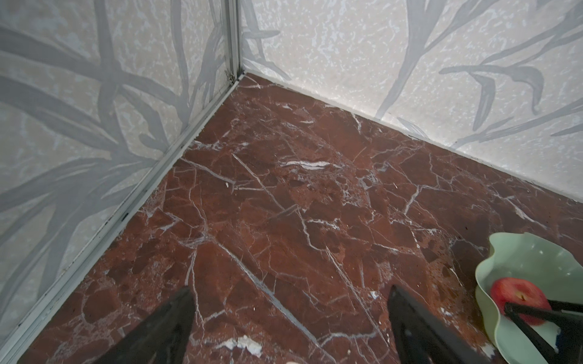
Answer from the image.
(1) Which side would I find the small red apple on relative to my fingers, left or right?
[a] right [b] left
Solution: [a]
